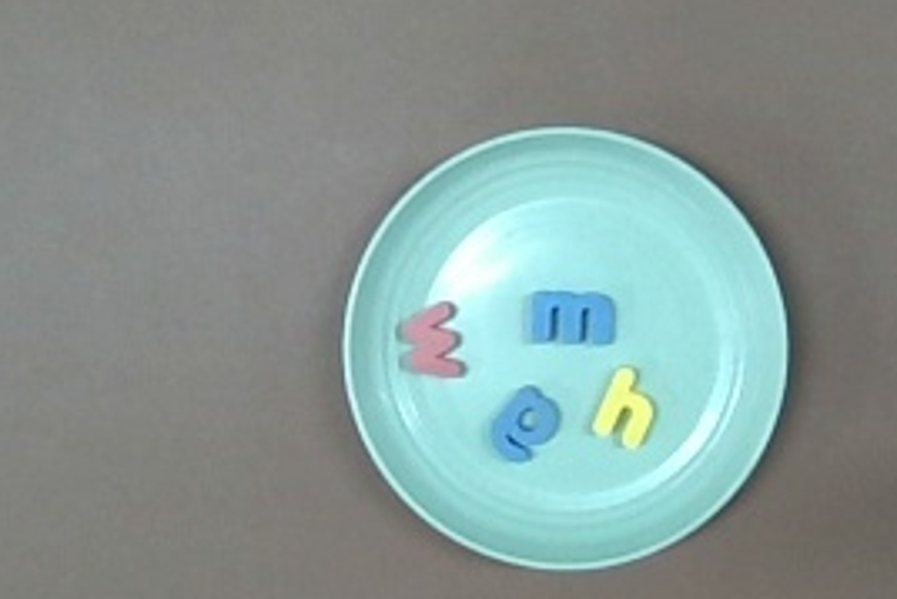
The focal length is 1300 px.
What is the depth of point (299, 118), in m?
0.60
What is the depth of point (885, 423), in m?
0.61
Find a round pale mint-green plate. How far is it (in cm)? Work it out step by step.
Position in the image: (590, 259)
Edge pixels: (565, 128), (565, 567)
Size in pixels = 567 - 128 = 439 px
True size ≈ 19.9 cm
Depth = focal length × true size / size in pixels = 1300 × 19.9 / 439 = 58.9 cm
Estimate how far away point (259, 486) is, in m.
0.62
